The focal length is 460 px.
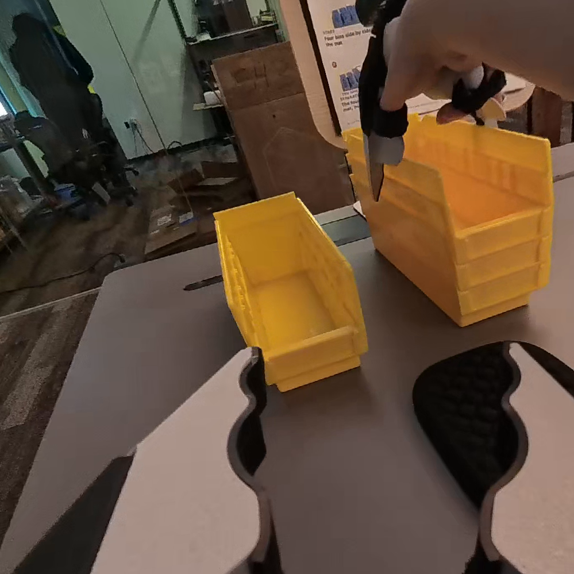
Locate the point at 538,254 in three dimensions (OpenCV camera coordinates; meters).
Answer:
(0.233, -0.030, 0.405)

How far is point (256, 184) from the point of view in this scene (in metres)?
3.117

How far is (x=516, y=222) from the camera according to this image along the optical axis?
39.1 centimetres

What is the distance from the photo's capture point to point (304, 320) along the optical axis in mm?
545

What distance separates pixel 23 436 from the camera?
190.8cm

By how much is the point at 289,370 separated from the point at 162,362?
198mm

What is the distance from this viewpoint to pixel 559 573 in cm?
5.4

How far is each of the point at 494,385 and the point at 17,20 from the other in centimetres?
531.0

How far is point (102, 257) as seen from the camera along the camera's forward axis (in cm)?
382.8

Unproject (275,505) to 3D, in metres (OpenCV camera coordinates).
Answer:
(-0.008, 0.158, 0.315)

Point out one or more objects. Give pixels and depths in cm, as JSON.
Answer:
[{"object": "single yellow bin", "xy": [292, 300], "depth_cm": 59.9}]

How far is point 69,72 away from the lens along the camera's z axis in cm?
491.8

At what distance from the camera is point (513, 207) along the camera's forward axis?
448mm
